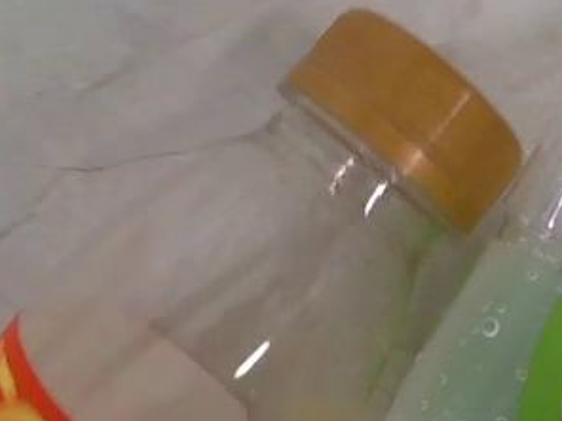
Measured from the camera, the farther of the spot at pixel <44, 186> and the spot at pixel <524, 327> is the spot at pixel <44, 186>.
Of the spot at pixel <56, 245> and the spot at pixel <521, 84>, the lower depth value goes to the spot at pixel <521, 84>.
The picture puts the spot at pixel <50, 222> at a depth of one hundred seventy millimetres.
The spot at pixel <48, 16> appears at a camera distance of one hundred seventy-two millimetres.
A straight line from the spot at pixel <521, 84> to the spot at pixel <524, 327> would be sixty-three millimetres long.
Seen from the camera, the spot at pixel <67, 14> lies at a depth of one hundred seventy-one millimetres.
